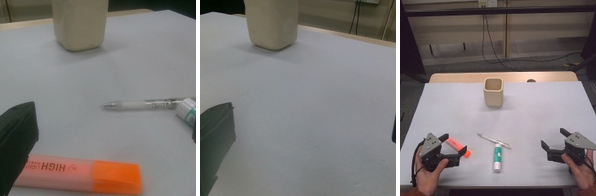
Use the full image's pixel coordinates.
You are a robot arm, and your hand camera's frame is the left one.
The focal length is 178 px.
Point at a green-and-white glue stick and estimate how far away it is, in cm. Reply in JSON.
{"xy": [186, 111], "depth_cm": 20.6}
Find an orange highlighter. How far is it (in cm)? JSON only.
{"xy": [84, 176], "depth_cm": 14.2}
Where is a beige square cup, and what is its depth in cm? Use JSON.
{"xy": [79, 23], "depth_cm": 29.4}
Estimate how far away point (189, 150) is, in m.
0.187
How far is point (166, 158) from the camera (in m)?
0.177
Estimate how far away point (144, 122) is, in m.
0.212
